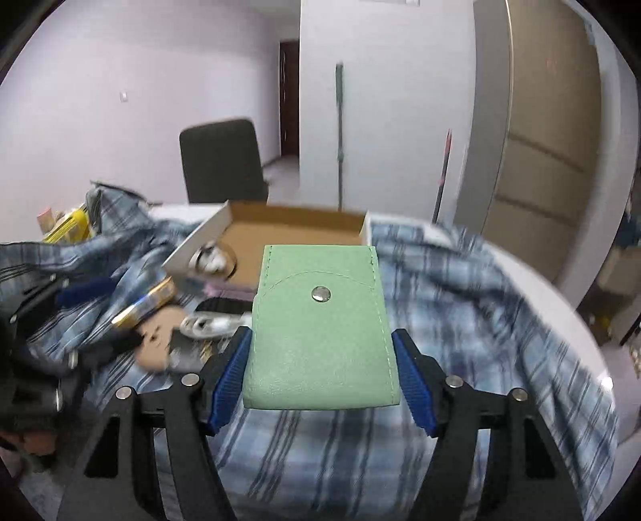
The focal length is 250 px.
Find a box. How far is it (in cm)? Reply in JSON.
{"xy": [296, 224], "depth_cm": 39.9}
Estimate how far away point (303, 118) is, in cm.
120.2
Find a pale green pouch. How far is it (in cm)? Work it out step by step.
Pixel: (320, 332)
Edges: (251, 327), (390, 327)
Apparent size = 390 − 251 = 139 px
Real size ≈ 6.8 cm
Depth = focal length × real size ÷ apparent size = 250 × 6.8 ÷ 139 = 12.2 cm
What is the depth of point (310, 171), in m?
1.382
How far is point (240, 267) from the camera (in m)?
0.323
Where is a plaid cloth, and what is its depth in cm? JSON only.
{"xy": [460, 304], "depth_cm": 26.8}
